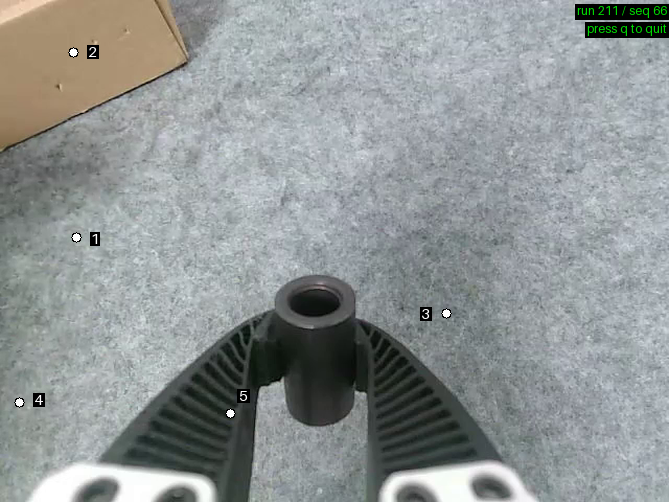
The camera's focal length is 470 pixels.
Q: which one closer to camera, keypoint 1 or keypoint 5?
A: keypoint 5
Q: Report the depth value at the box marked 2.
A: roughly 23.9 centimetres
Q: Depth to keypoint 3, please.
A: roughly 22.5 centimetres
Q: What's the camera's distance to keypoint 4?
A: roughly 22.3 centimetres
